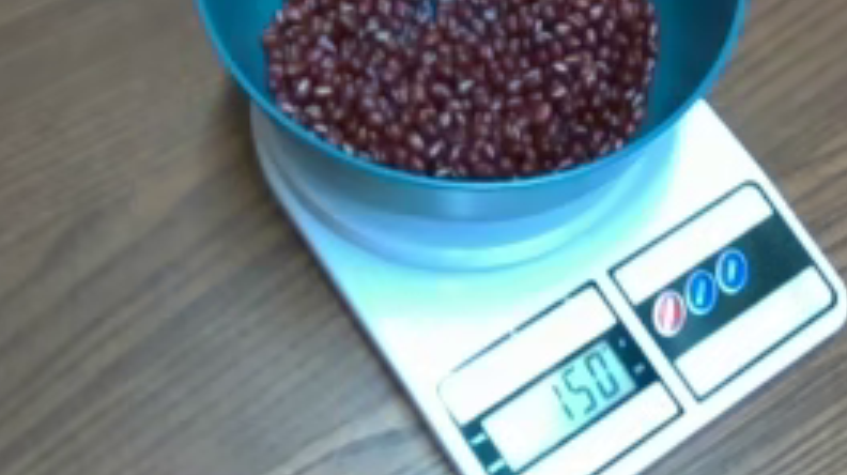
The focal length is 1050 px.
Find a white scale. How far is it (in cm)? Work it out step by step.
Location: (579, 328)
Edge pixels: (375, 342), (714, 116)
Apparent size = √((714 - 375)² + (342 - 116)²) = 407 px
Real size ≈ 15.0 cm
Distance = focal length × real size / apparent size = 1050 × 15.0 / 407 = 38.7 cm
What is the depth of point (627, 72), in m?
0.358
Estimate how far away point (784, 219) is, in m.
0.380
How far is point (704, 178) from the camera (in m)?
0.379
